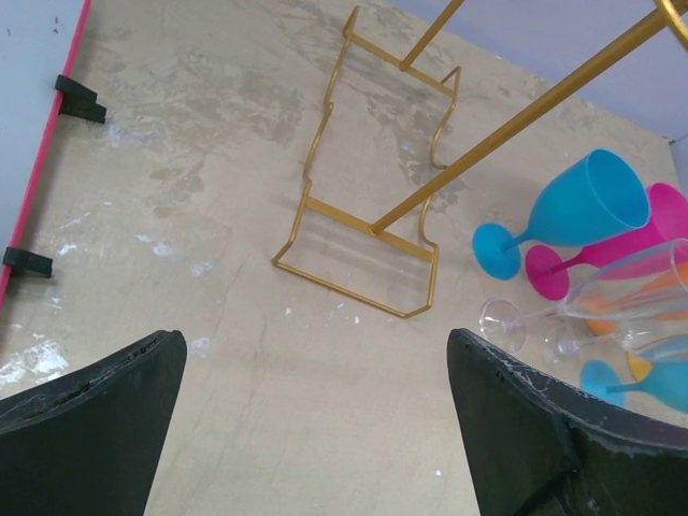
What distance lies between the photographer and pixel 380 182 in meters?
0.53

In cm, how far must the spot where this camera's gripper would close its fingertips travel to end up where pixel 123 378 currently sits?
6.0

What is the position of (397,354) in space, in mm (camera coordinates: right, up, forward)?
(53, -97, 464)

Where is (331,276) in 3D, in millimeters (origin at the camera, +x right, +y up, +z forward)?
(-13, -19, 463)

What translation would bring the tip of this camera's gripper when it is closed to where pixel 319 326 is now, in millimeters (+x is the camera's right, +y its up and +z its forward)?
(-13, -38, 291)

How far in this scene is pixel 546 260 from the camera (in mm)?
599

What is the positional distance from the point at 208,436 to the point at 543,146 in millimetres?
605

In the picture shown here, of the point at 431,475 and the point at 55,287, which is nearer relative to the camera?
the point at 55,287

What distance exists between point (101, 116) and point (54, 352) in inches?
8.14

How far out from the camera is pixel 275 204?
46.3 centimetres

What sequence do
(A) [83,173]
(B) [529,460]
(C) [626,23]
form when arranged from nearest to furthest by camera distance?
(B) [529,460], (A) [83,173], (C) [626,23]

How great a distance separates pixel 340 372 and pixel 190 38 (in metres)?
0.38

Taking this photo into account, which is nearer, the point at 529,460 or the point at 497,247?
the point at 529,460

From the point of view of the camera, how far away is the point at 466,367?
127 millimetres

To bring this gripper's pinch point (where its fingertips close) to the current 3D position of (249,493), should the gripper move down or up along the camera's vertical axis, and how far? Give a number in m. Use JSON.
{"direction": "down", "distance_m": 0.162}

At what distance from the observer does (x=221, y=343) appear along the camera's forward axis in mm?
395

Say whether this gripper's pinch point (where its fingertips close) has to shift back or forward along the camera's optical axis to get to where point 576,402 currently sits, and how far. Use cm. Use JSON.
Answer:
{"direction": "back", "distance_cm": 6.1}

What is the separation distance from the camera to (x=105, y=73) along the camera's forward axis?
1.425 feet

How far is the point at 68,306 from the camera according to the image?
13.95 inches

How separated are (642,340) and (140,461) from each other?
478mm

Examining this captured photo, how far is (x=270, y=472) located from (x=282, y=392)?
6.4cm

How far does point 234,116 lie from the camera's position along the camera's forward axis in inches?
18.87

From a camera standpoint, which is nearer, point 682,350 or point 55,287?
point 55,287

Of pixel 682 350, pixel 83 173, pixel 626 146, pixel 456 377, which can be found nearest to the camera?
pixel 456 377

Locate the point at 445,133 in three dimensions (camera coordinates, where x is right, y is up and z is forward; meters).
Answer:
(0.133, 0.163, 0.609)

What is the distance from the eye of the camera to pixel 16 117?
1.107 feet

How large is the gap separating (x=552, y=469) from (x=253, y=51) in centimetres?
53.5
